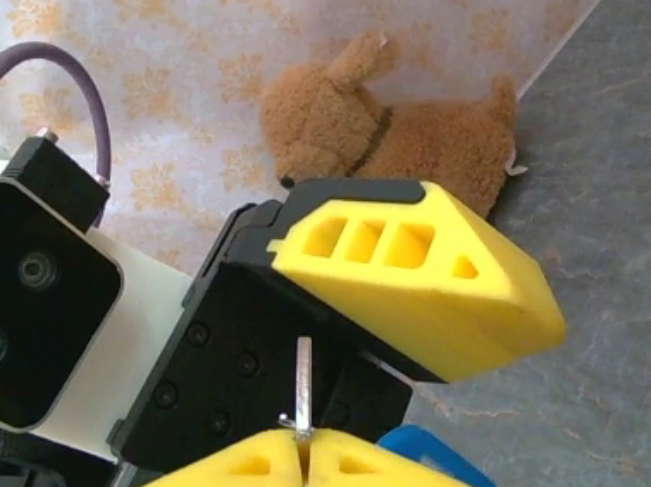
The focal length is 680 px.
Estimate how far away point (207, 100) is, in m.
0.68
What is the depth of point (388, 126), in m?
0.60
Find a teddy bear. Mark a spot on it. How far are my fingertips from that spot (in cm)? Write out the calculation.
Where the fingertips would meet: at (312, 464), depth ≈ 9.3 cm
Teddy bear: at (324, 123), depth ≈ 58.6 cm
Forward = object depth - fingertip depth = 58.6 - 9.3 = 49.3 cm
Right of the fingertips ≈ 1.2 cm
Down from the fingertips ≈ -11.2 cm
Total distance = √(forward² + right² + down²) = √(49.3² + 1.2² + (-11.2)²) = 50.6 cm
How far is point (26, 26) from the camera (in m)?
0.60
